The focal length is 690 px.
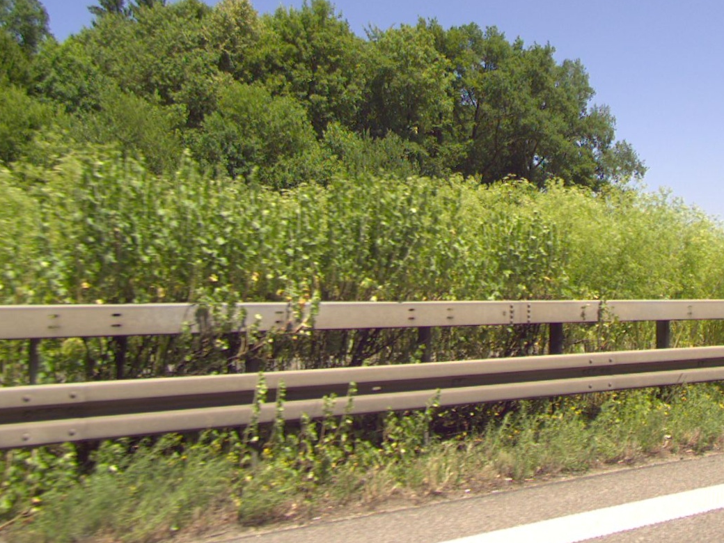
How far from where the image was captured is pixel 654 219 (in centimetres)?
705

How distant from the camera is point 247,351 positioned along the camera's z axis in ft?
15.2

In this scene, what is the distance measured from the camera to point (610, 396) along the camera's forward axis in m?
5.62

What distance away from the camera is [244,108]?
3391 centimetres

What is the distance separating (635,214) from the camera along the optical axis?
714 cm

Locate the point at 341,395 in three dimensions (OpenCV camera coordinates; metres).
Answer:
(-0.13, 0.79, 4.56)

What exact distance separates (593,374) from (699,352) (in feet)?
4.22

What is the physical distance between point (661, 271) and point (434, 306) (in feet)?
11.5

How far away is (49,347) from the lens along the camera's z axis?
16.3ft

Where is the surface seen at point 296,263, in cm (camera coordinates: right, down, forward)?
(-46, -6, 491)

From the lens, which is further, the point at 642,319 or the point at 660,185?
the point at 660,185

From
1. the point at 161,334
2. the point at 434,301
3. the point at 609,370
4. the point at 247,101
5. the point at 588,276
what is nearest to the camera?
the point at 161,334

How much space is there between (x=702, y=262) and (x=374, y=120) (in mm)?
39197

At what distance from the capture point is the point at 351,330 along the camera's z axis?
17.4ft

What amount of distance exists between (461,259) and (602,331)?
220 centimetres

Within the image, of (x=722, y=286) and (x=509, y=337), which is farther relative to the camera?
(x=722, y=286)

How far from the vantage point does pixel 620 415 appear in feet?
18.2

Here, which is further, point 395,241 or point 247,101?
point 247,101

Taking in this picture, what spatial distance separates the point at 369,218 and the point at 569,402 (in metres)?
2.11

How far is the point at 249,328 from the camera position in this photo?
441 cm

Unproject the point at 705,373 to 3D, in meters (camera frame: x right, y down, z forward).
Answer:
(3.12, 0.89, 6.04)

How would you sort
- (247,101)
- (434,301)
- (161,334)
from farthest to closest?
1. (247,101)
2. (434,301)
3. (161,334)

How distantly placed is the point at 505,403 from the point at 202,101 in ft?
113
